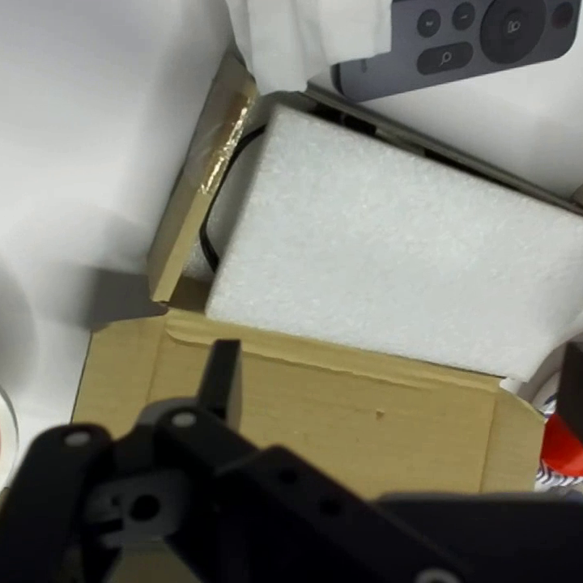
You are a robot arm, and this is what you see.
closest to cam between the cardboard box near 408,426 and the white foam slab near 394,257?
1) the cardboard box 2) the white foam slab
2
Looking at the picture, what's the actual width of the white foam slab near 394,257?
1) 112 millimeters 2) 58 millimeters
1
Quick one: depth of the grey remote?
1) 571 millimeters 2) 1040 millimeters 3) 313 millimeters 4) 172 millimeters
3
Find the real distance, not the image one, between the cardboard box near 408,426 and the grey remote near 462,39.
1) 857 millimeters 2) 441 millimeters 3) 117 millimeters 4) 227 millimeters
4
